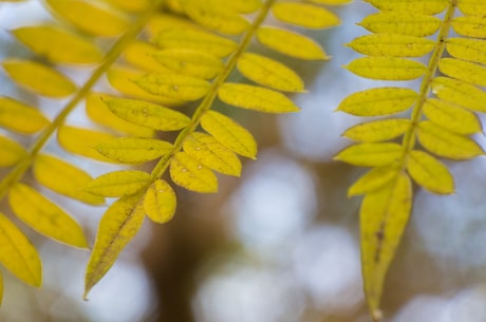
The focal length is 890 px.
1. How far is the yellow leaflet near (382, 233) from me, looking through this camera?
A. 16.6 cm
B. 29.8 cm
B
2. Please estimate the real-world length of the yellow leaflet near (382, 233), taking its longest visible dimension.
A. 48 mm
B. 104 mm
A
